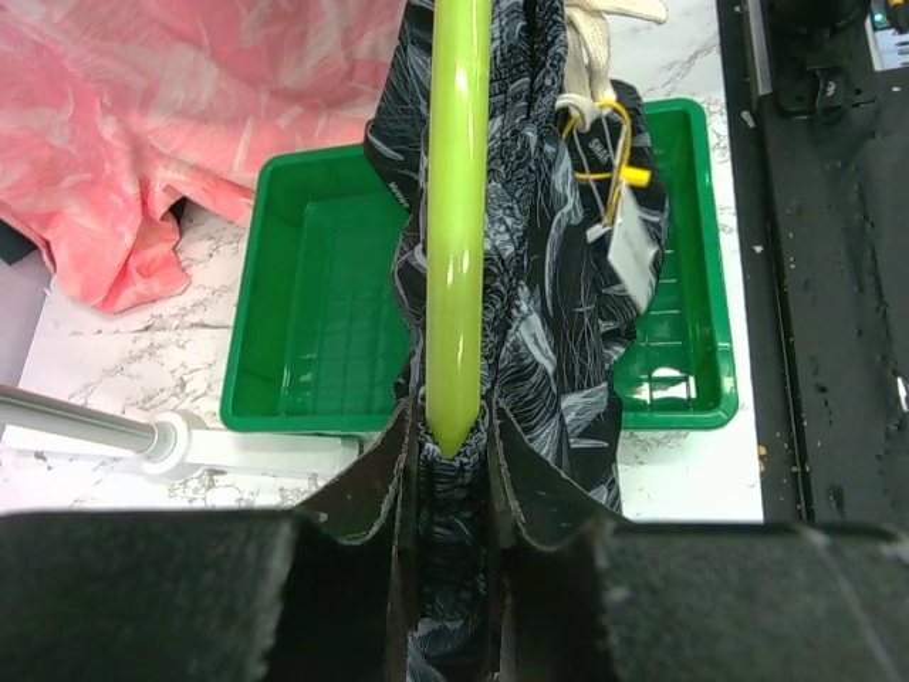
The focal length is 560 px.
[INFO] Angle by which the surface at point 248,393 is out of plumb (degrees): 4
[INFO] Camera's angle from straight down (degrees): 24
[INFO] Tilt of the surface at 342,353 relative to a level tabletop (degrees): 1
